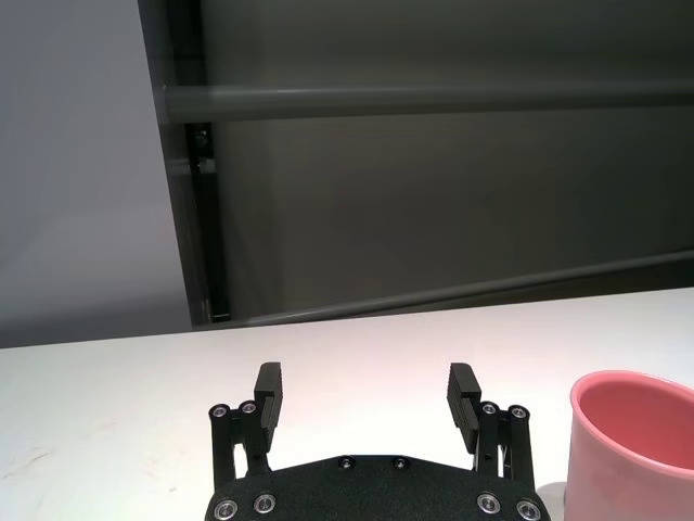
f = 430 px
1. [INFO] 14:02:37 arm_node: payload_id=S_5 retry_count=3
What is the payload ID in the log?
The payload ID is S_5.
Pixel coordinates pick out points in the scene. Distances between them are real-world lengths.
2. Tell me how far it is between point (573, 175) and point (531, 347). Round it. Answer in a sentence.
Point (531, 347) lies at a distance from point (573, 175) of about 76 centimetres.
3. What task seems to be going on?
The gripper is open and empty near a cup, so it may be about to pick it up, though that isn't certain.
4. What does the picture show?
An open black gripper is over a white surface with a pink cup at the right and a dark, framed panel behind.
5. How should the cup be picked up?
Grip it gently by its sides and keep it upright.
